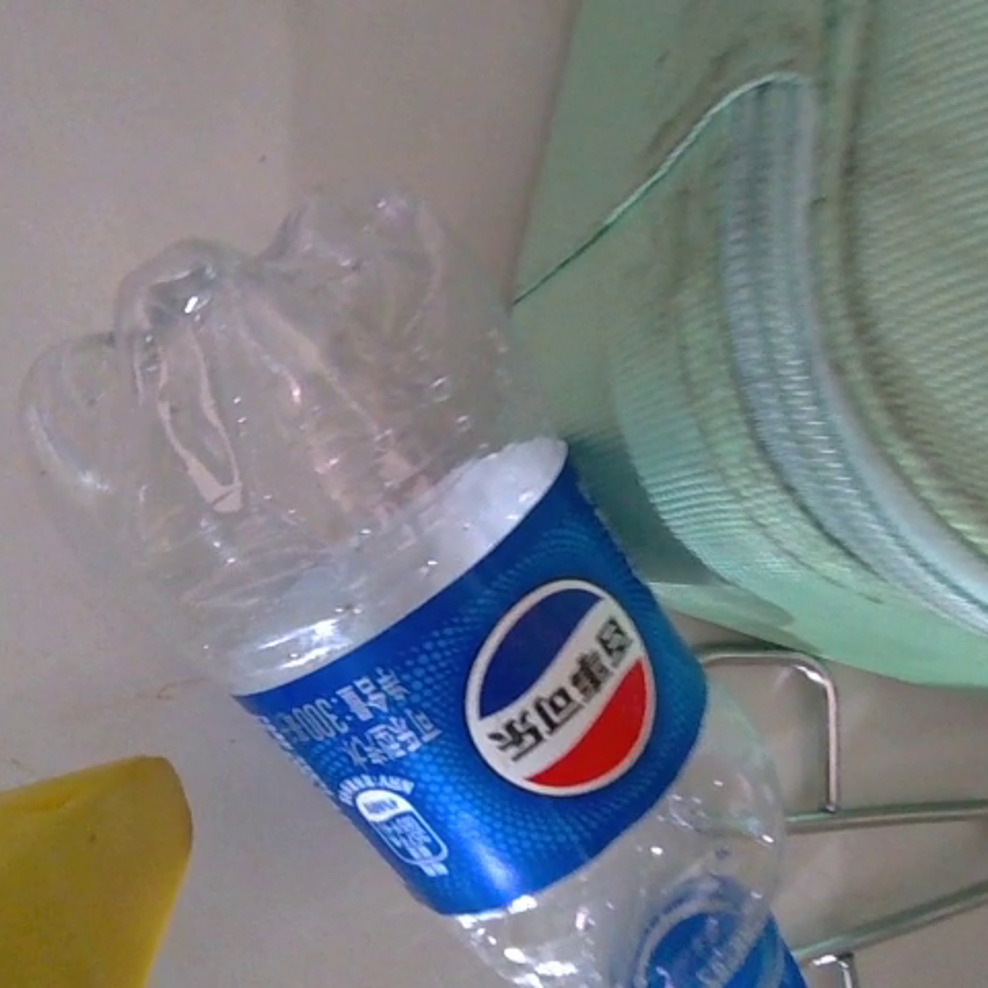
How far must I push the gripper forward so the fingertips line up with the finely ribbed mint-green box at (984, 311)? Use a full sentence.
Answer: Only counting the approach direction, the finely ribbed mint-green box at (984, 311) is forward of the fingertip plane by 1.9 centimeters.
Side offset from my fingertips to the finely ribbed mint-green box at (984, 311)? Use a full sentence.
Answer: The lateral move that lines the hand up with the finely ribbed mint-green box at (984, 311) is 4.4 centimeters right.
